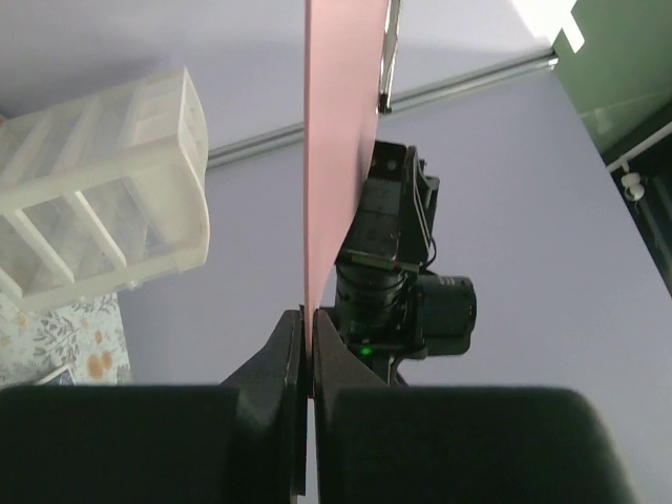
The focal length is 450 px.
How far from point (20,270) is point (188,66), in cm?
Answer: ~35.9 cm.
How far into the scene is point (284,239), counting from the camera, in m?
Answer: ~0.878 m.
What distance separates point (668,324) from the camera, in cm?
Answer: ~81.0 cm.
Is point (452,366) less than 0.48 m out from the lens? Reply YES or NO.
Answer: NO.
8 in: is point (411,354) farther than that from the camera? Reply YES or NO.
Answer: YES.
